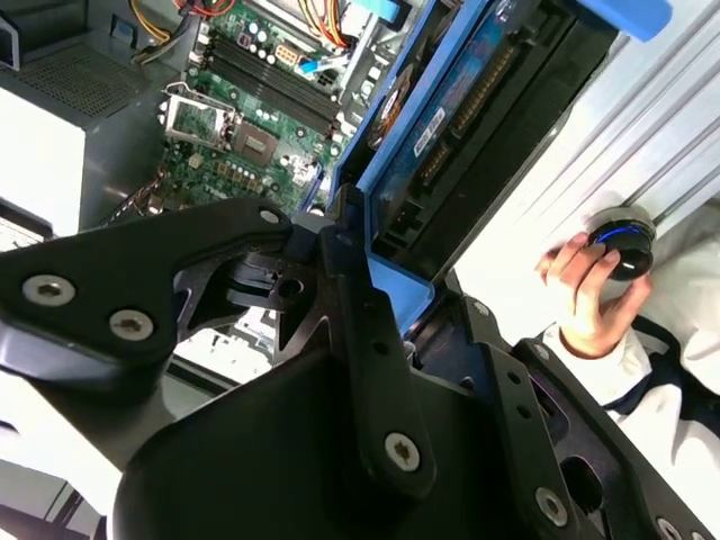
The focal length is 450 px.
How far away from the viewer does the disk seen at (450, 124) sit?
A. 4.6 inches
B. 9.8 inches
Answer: A.
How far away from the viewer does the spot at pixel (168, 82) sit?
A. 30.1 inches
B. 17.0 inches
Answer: B.
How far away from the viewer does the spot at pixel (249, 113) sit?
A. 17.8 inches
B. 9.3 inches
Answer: A.
